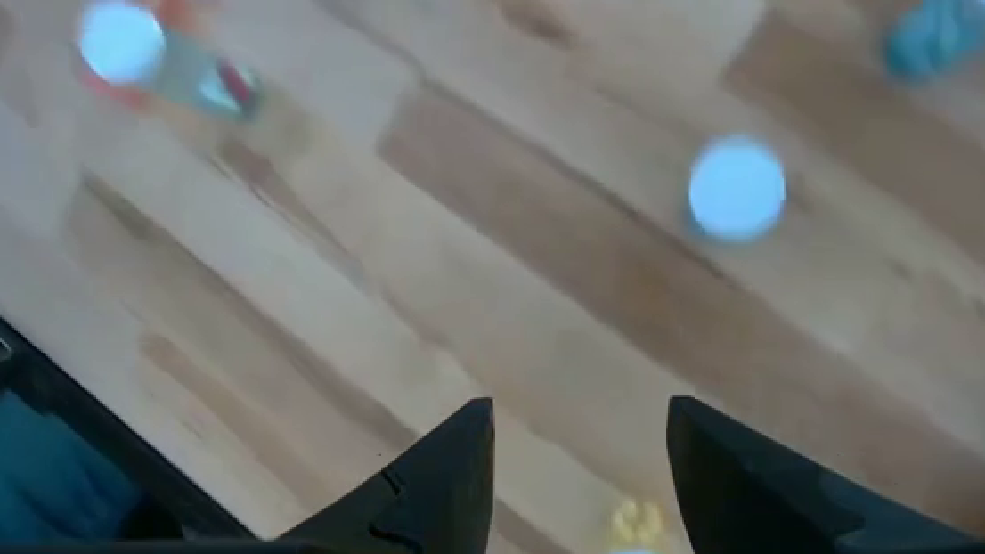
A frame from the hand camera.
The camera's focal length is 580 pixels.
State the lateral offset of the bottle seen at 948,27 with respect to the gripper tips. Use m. Something like 0.124 m right.
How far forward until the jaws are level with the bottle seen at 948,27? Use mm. 112 mm in the pointing direction.
